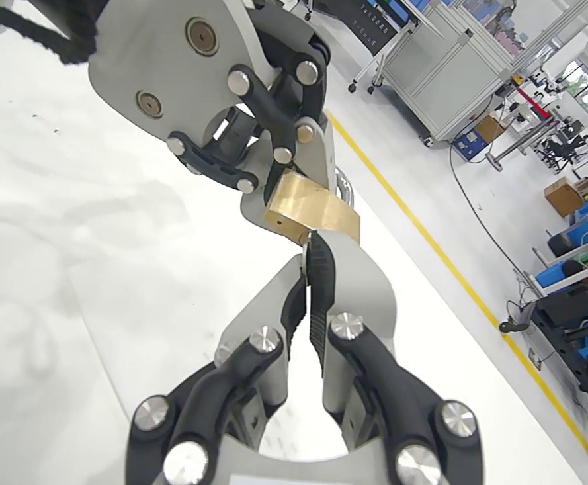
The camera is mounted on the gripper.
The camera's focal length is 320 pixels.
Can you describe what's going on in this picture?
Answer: Two robotic grippers meet at a gold-coloured padlock above a white surface, with a workshop or lab floor and equipment in the background.
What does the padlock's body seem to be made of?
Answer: Brass or a similar gold-coloured metal
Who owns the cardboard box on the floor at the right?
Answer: Can't tell from the photo
in the picture how much farther away point 415,346 is than the brass lock at pixel 313,217
Answer: 22.4 cm.
Order point 467,128 and point 337,218 by distance to the camera: which is closest?
Answer: Point 337,218.
